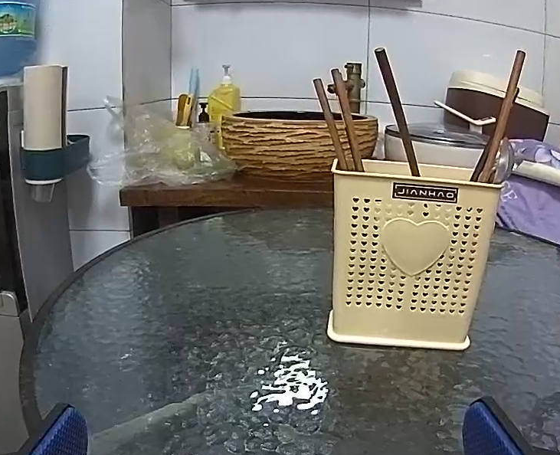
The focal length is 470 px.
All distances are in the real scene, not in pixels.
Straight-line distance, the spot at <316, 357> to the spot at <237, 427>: 11.2 cm.
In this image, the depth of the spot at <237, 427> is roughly 30.5 cm.
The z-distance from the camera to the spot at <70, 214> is 108.7 cm.
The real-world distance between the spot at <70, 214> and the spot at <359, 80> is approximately 85.6 cm.
